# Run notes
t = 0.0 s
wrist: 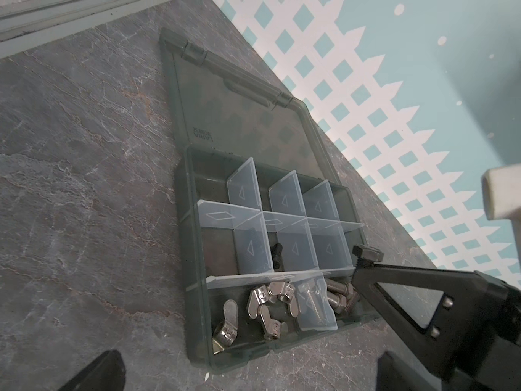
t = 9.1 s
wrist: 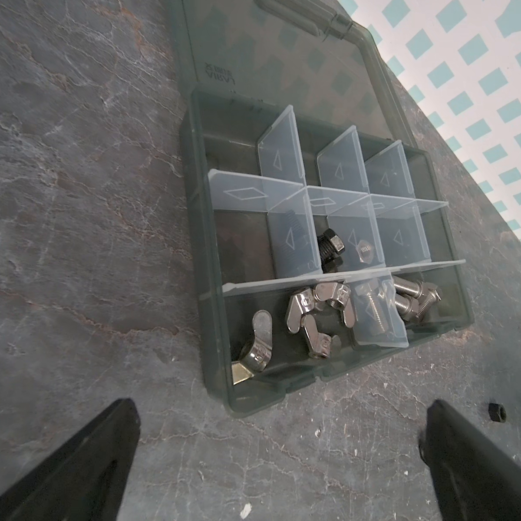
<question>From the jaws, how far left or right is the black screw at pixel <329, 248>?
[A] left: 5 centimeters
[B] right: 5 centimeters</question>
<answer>B</answer>
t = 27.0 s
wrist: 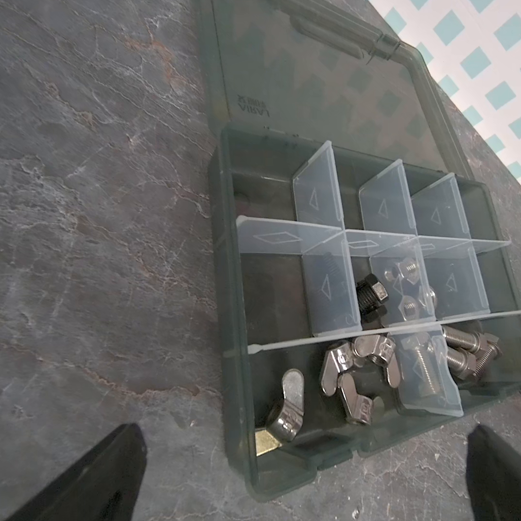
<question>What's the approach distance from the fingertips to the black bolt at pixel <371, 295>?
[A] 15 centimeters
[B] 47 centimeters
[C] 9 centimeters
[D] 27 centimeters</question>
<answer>A</answer>
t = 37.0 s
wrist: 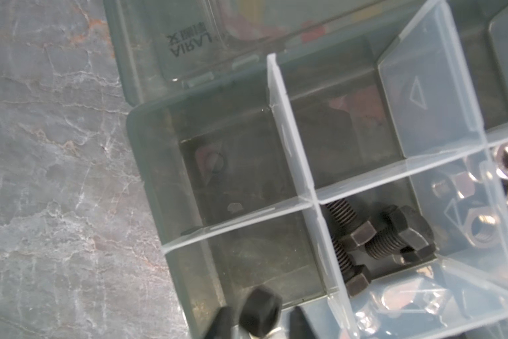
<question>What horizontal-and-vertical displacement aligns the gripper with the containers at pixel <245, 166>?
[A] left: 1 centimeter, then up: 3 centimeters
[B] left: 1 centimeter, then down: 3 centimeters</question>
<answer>A</answer>
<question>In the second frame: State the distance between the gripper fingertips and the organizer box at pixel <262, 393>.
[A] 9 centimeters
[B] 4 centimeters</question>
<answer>A</answer>
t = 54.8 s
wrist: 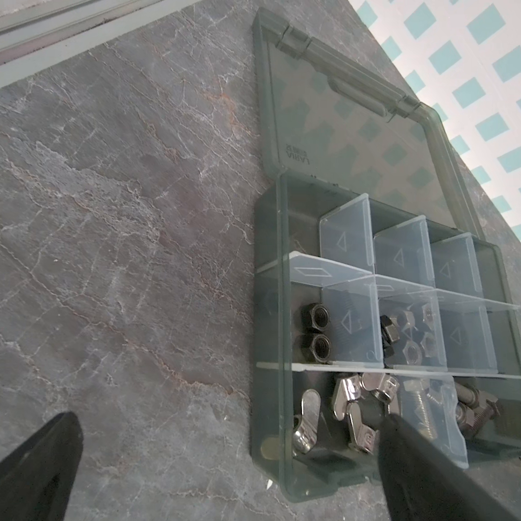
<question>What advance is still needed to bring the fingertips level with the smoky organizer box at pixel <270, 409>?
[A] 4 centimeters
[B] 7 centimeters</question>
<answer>B</answer>
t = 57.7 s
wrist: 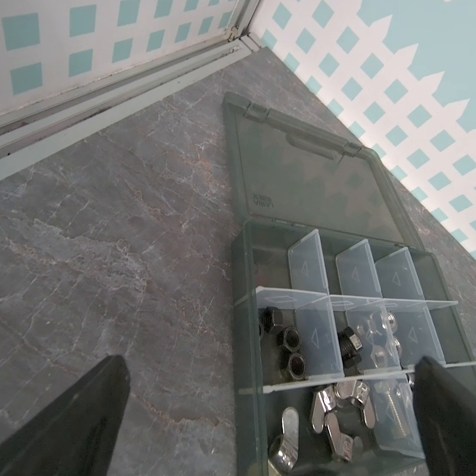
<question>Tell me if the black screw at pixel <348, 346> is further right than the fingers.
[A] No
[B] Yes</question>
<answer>B</answer>
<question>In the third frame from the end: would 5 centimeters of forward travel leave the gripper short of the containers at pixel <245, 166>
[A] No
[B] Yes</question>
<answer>B</answer>
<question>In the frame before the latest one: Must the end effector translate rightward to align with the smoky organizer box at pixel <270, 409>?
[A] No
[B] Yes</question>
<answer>B</answer>
